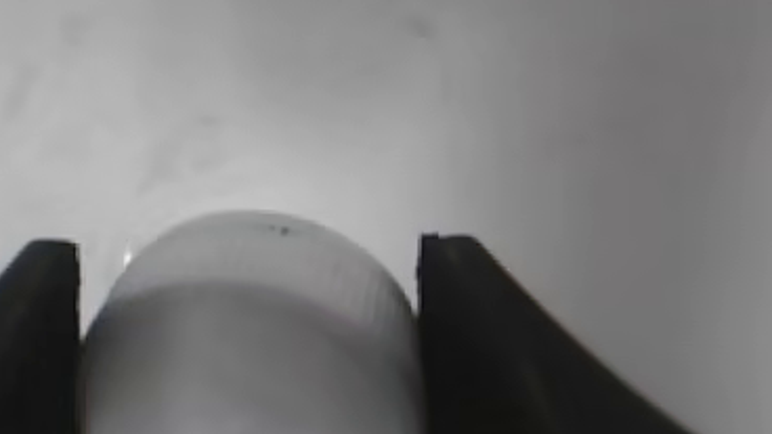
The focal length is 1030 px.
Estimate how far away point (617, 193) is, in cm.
16.6
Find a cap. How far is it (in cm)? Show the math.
Position in the image: (250, 388)
Opposite edges: (80, 391), (420, 391)
Apparent span = 420 - 80 = 340 px
True span ≈ 3.6 cm
Distance = focal length × true span / apparent span = 1030 × 3.6 / 340 = 10.9 cm
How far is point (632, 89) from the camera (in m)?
0.162
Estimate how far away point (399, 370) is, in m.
0.107
